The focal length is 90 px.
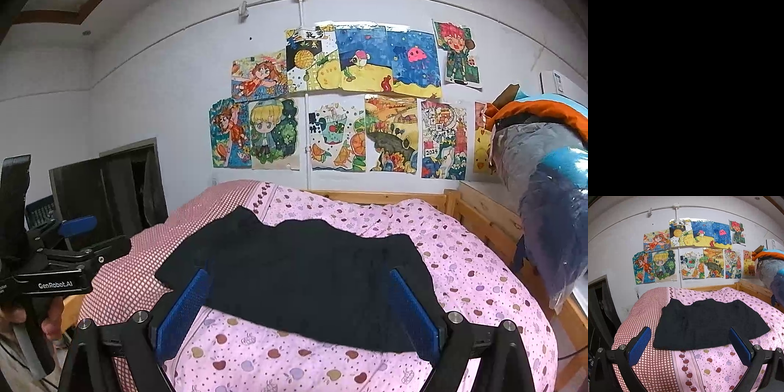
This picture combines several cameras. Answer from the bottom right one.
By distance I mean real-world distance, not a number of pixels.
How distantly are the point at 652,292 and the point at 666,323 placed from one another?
1.267 feet

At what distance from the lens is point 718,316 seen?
0.35 metres

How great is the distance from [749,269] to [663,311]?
51.36 inches

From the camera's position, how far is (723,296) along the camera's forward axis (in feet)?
2.55

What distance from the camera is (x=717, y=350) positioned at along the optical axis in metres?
0.26

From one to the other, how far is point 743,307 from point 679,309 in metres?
0.36

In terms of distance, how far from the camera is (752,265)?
107.4 cm

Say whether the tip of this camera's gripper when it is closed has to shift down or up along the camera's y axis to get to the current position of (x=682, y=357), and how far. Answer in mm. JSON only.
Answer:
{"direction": "down", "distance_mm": 147}

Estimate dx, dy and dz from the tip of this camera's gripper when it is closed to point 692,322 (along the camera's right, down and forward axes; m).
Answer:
(0.020, 0.056, 0.193)

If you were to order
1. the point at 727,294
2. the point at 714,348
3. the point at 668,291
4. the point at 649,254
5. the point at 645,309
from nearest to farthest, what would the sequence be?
1. the point at 714,348
2. the point at 645,309
3. the point at 668,291
4. the point at 727,294
5. the point at 649,254

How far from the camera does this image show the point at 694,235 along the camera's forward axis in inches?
35.14

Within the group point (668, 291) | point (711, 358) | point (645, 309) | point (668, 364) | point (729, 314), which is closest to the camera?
point (668, 364)

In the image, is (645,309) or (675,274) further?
(675,274)

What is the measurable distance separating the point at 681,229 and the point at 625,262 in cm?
73.1

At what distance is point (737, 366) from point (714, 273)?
100.2 centimetres

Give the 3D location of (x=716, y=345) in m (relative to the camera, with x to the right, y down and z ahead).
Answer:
(0.106, 0.178, 0.277)

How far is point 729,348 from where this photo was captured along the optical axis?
0.881 feet

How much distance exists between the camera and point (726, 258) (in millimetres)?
1014

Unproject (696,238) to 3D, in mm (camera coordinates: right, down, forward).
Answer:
(106, -622, 903)

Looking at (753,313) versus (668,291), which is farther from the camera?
(668,291)

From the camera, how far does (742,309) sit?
1.431ft

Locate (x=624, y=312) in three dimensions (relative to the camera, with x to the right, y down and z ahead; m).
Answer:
(-0.855, 0.245, 1.078)

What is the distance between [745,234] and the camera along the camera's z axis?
91.0 centimetres

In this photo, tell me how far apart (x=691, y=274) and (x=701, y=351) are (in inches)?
34.25

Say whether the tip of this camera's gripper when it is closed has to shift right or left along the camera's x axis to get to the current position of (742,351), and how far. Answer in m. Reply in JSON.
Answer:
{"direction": "right", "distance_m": 0.048}

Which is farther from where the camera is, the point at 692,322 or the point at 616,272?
the point at 616,272

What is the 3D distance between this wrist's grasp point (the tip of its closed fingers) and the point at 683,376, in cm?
17.9
